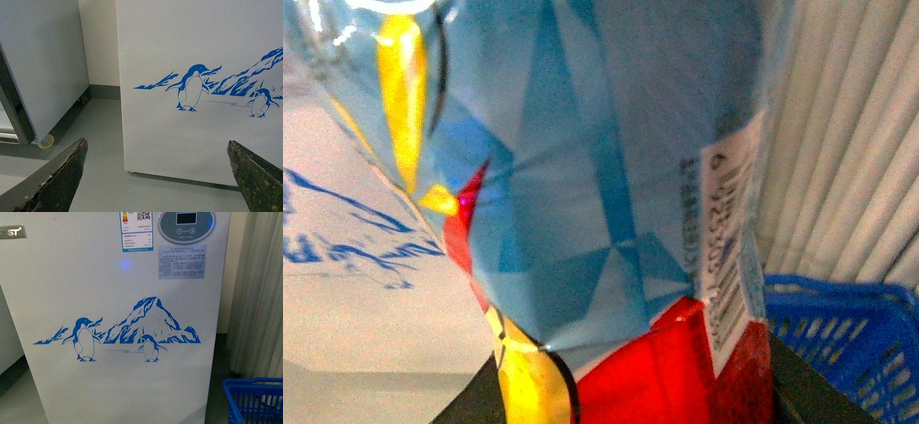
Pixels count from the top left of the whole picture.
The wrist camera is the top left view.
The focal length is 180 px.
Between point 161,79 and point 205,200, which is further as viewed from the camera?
point 205,200

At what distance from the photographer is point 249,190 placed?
82 mm

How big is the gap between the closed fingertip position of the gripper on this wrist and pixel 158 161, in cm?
51.2

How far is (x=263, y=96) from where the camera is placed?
16.12 inches

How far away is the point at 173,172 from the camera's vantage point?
1.992 ft

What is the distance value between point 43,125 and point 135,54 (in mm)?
533

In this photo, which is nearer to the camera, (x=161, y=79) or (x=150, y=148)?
(x=161, y=79)

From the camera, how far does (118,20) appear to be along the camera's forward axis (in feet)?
1.231

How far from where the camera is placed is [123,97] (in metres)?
0.478

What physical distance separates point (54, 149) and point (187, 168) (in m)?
0.567

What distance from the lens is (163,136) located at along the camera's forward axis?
0.522 metres

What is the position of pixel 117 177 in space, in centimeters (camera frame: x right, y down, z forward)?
(-9.1, 26.1, 66.7)

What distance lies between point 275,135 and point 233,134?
10.5cm

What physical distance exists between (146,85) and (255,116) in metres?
0.288

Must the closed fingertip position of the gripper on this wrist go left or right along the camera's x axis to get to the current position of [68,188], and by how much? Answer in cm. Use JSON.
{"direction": "left", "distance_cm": 4.2}

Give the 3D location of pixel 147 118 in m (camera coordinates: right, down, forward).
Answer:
(0.016, 0.028, 0.499)

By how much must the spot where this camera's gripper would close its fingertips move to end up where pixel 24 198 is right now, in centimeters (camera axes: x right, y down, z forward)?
(-4.8, 0.8, -4.3)

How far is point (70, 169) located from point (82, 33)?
1.030 m

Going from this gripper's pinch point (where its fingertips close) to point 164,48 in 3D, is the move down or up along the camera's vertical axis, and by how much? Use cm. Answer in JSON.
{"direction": "up", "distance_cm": 15.1}

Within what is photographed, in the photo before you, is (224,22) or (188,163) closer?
(224,22)

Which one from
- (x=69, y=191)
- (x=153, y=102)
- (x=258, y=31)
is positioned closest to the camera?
(x=69, y=191)

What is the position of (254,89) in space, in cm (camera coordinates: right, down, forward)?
(26.0, -4.4, 40.3)

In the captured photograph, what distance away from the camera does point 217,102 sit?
1.430 feet

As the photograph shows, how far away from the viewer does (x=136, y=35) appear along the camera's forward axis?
1.241 ft

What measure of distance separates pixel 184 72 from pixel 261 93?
18.4cm

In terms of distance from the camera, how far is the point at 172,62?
39.7cm

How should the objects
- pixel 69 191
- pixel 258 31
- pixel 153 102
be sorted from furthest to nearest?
pixel 153 102, pixel 258 31, pixel 69 191
